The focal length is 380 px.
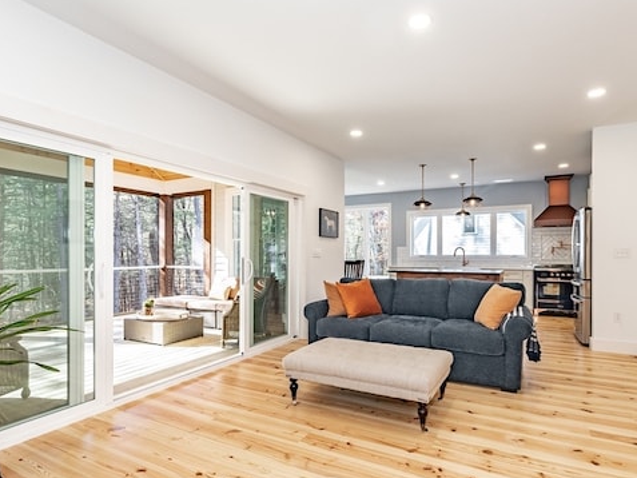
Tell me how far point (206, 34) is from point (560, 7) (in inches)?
90.9

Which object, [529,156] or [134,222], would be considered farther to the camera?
[134,222]

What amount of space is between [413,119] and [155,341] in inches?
166

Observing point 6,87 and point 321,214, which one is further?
point 321,214

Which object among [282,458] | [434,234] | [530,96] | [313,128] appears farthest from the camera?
[434,234]

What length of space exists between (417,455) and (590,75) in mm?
3296

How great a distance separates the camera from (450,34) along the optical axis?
2.62 meters

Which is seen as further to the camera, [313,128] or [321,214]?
[321,214]

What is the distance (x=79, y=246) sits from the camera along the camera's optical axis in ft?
9.58

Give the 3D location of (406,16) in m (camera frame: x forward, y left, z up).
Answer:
(2.47, -0.58, 1.42)

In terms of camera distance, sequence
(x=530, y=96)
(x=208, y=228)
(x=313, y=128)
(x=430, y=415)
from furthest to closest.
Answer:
(x=208, y=228), (x=313, y=128), (x=530, y=96), (x=430, y=415)

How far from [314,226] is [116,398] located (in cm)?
317

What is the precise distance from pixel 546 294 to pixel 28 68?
7.63m

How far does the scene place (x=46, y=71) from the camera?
2700 mm

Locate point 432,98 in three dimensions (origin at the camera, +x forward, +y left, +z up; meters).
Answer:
(3.72, -1.13, 1.38)

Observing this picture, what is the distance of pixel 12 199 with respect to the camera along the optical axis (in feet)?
8.76

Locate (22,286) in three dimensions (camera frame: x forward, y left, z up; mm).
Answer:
(2671, 1875, -312)

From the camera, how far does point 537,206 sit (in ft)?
24.5

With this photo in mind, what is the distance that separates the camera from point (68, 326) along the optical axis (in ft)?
9.30

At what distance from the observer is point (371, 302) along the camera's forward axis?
4.28 metres

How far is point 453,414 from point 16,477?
2621 mm

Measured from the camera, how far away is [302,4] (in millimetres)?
2430

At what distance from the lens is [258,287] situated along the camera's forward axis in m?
4.68
